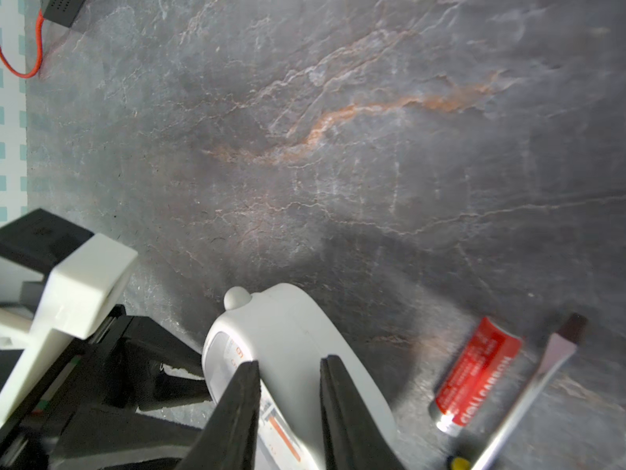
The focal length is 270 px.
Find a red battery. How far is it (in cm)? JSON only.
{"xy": [491, 349], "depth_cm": 10.5}
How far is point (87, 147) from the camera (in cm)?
32.4
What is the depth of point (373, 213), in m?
0.13
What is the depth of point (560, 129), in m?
0.09
